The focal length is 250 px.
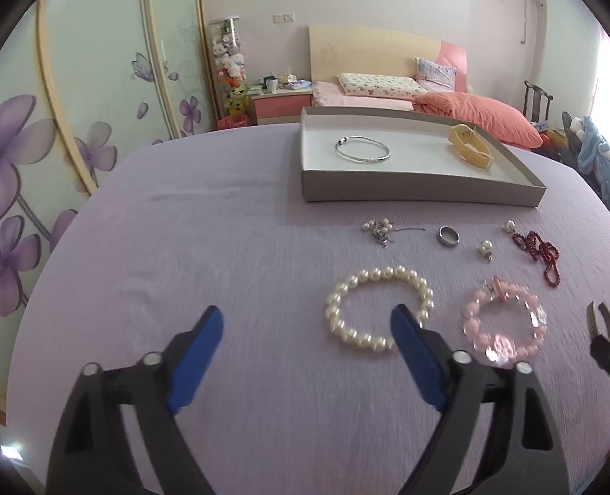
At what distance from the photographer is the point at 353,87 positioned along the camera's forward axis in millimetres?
1434

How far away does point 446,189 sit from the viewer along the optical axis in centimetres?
21.3

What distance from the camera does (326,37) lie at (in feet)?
4.684

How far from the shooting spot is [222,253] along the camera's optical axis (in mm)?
196

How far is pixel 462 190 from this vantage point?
21.3 centimetres

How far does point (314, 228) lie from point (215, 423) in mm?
168

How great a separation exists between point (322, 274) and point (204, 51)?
2.235 metres

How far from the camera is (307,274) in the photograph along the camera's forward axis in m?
0.178

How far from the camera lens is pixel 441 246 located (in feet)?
0.619

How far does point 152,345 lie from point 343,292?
0.145 meters

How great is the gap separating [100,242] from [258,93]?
1.847 meters

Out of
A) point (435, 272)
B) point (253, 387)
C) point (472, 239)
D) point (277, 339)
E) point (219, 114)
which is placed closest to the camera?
point (253, 387)

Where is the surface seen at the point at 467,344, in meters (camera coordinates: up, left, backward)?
(-0.067, -0.112, -0.131)

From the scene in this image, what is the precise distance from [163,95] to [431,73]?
6.746 feet

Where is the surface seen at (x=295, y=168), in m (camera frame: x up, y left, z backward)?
(0.092, 0.011, -0.275)

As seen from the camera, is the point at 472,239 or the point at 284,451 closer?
the point at 284,451

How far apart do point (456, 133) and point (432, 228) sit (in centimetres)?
22.3

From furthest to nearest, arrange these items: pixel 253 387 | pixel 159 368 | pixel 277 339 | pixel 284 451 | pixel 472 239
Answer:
pixel 472 239 > pixel 277 339 > pixel 253 387 > pixel 284 451 > pixel 159 368

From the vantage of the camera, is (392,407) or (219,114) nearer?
(392,407)

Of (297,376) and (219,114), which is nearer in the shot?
(297,376)

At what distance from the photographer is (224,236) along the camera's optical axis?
0.685 ft

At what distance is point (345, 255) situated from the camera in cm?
18.8

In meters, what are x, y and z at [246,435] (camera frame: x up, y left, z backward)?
(-0.107, 0.034, -0.106)
